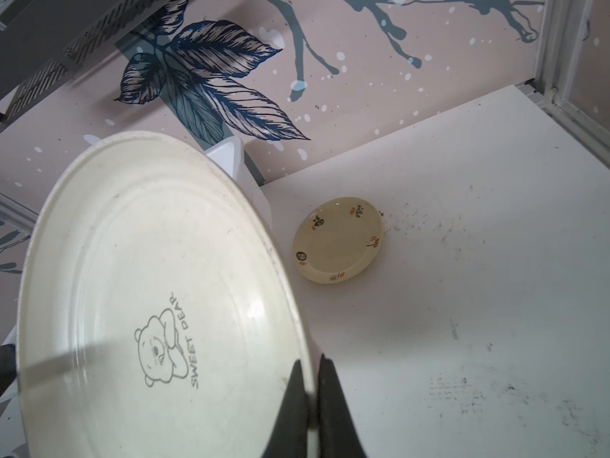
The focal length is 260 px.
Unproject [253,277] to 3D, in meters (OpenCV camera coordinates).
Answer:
(-0.023, 0.020, 0.116)

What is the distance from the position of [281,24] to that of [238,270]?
17.15 inches

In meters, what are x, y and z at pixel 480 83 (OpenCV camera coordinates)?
(0.319, -0.247, 0.448)

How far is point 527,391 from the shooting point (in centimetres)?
22.2

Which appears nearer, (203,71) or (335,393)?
(335,393)

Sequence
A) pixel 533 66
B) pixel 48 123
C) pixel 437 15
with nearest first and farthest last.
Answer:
1. pixel 437 15
2. pixel 533 66
3. pixel 48 123

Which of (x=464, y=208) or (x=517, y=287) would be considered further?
(x=464, y=208)

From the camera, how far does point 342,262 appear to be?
0.388 m

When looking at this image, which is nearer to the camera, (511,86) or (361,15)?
(361,15)

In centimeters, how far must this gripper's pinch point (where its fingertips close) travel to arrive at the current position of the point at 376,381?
22.8

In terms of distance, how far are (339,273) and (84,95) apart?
1.882 feet

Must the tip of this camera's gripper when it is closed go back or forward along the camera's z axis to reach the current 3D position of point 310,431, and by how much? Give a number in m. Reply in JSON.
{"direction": "back", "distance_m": 0.023}

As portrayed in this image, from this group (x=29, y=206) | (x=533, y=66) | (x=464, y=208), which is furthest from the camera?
(x=29, y=206)

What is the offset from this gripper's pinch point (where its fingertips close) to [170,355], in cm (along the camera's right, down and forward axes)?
(-7.3, 1.3, 4.3)

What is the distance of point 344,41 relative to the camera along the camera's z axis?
1.379 feet

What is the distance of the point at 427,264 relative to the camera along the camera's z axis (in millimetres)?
327

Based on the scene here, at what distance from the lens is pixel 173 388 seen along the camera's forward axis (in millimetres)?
136

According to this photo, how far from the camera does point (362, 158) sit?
501 millimetres

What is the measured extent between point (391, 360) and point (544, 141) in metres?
0.353

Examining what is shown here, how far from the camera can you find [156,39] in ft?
1.422

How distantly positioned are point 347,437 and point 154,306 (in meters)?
0.123

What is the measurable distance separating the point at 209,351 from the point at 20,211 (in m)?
0.915

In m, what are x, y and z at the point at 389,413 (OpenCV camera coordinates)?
(0.087, 0.175, 0.260)

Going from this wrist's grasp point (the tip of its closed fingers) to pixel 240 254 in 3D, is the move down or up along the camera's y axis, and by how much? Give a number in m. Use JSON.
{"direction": "up", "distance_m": 0.038}

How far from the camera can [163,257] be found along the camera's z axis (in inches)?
5.56

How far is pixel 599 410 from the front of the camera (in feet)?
0.650

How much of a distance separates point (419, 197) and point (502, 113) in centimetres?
19.8
